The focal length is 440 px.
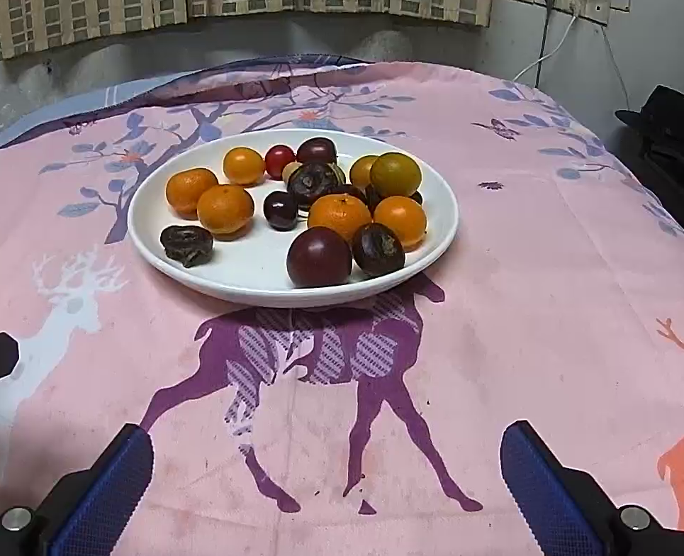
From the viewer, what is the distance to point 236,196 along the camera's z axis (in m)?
0.311

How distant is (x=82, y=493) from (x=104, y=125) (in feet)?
1.978

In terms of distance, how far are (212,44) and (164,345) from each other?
3.578ft

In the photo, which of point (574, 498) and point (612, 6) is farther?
point (612, 6)

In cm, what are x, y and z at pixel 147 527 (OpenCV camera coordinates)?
(-8.8, 11.2, 16.0)

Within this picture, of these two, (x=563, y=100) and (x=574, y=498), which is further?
(x=563, y=100)

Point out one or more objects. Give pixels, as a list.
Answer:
- white plate (254, 279)

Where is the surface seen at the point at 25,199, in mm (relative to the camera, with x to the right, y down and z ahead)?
(-347, -93, 386)

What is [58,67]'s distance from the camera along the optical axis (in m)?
1.029

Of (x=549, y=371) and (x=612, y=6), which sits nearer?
(x=549, y=371)

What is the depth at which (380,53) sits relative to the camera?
3.564ft

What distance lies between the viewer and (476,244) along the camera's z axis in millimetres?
335

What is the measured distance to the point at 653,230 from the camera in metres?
0.361

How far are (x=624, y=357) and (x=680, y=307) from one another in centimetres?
9.5

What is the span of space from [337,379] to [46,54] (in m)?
1.402

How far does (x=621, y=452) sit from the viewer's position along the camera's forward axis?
191 mm

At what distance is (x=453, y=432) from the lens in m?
0.210

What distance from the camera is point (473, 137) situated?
0.521 m
